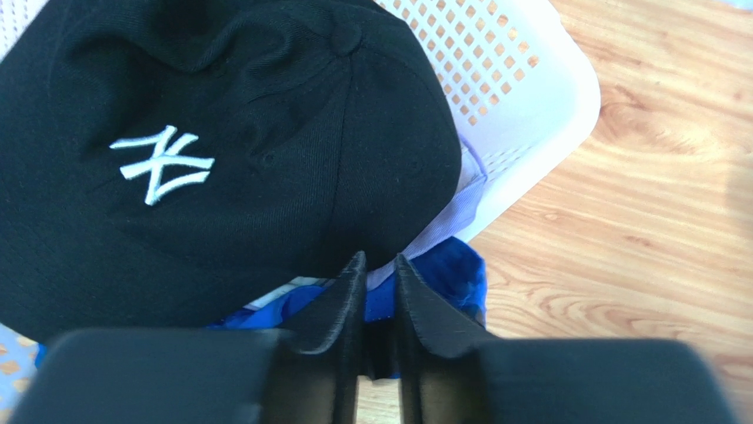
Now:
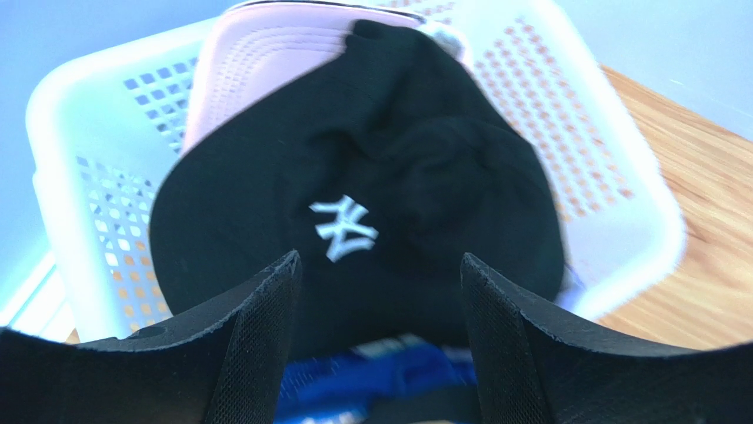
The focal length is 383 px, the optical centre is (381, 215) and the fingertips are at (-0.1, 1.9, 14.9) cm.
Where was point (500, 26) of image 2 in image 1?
out of view
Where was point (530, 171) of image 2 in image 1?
[395, 49]
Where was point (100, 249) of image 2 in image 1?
out of view
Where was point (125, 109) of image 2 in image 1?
out of view
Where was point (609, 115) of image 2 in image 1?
out of view
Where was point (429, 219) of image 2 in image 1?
[269, 131]
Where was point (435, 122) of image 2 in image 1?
[260, 10]
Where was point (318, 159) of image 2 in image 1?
[100, 82]
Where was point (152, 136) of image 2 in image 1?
out of view
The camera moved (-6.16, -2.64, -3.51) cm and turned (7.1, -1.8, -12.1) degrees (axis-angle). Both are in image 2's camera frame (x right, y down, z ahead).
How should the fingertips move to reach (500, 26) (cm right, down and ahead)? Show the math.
Same point in image 1: out of view, so can't triangulate
Estimated depth ≈ 30.5 cm
Right of the camera ≈ 9.6 cm
Down from the camera ≈ -15.2 cm
From the fingertips = (right, down, depth) − fingertips = (9.6, -15.2, 30.5) − (-0.1, 1.9, 14.9) = (9.7, -17.1, 15.6) cm
Would the fingertips close on that exact spot? no
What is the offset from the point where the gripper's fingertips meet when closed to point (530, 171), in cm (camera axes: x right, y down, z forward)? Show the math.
Same point in image 1: (395, 49)
Lens distortion: small
Corrected for the turn = (395, 49) rotated by (-7.1, 1.8, 12.1) degrees = (434, 110)
Parallax in x = 434 − 530 = -96 px
Pixels from centre = 434 − 381 = 53 px
Depth = (focal length × move right − pixels from centre × move ahead) ÷ parallax = (383 × (-6.16) − 53 × (-3.51)) ÷ (-96) = (-2359.28 − (-186.03)) ÷ (-96) = -2173.25 ÷ (-96) = 22.6 cm
Right of the camera = (x − centre x) × depth ÷ focal length = (530 − 381) × 22.6 ÷ 383 = 8.8 cm
Down from the camera = (y − centre y) × depth ÷ focal length = (171 − 215) × 22.6 ÷ 383 = -2.6 cm
From the fingertips = (right, down, depth) − fingertips = (8.8, -2.6, 22.6) − (-0.1, 1.9, 14.9) = (8.9, -4.5, 7.7) cm
Would the fingertips close on that exact spot? no
